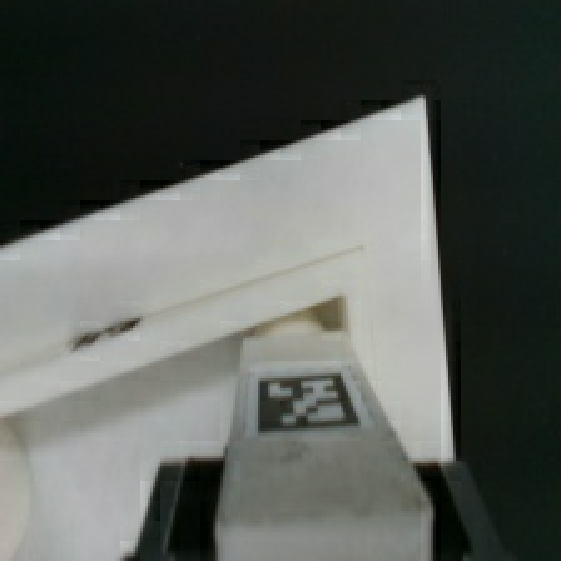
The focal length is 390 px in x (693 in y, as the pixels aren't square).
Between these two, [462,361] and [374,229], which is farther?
[462,361]

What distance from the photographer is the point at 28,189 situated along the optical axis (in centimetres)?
15.0

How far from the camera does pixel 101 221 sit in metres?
0.119

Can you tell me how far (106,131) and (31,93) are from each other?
0.030m

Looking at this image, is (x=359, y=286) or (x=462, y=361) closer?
(x=359, y=286)

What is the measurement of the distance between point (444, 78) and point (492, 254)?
0.038 m

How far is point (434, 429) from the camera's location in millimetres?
115

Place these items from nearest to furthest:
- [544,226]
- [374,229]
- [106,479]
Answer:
[374,229] < [544,226] < [106,479]

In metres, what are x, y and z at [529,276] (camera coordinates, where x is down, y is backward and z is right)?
(0.000, -0.136, 0.084)

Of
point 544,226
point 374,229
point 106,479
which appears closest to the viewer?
point 374,229

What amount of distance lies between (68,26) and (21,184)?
0.127 ft

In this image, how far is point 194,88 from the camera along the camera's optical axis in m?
0.141

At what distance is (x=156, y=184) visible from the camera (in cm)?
14.5

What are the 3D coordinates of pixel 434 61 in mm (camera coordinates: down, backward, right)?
(-40, -133, 50)

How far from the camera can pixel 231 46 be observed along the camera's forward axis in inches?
5.44

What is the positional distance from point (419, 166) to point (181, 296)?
0.072 metres

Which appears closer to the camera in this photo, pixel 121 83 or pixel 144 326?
pixel 144 326

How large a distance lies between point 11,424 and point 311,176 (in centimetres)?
12.4

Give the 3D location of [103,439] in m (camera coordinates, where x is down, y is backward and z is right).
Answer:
(0.036, -0.154, -0.070)

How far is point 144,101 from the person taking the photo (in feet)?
0.468

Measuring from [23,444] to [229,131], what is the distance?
0.103m

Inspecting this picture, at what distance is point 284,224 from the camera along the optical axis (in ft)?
0.373

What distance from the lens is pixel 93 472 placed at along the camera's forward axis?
0.509ft
